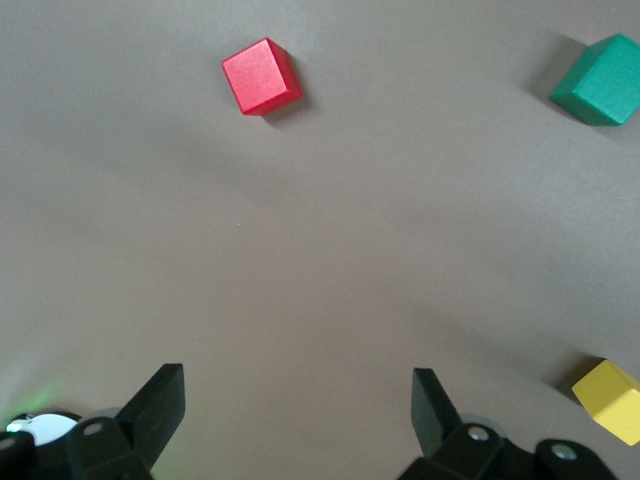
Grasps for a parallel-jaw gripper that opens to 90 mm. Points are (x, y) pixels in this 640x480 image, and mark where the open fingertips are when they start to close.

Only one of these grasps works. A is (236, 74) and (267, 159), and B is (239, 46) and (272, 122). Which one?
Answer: B

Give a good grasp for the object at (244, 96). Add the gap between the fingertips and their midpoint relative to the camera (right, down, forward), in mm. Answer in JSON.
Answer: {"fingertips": [[245, 39], [284, 119]], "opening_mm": 80, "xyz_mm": [-55, -156, 368]}

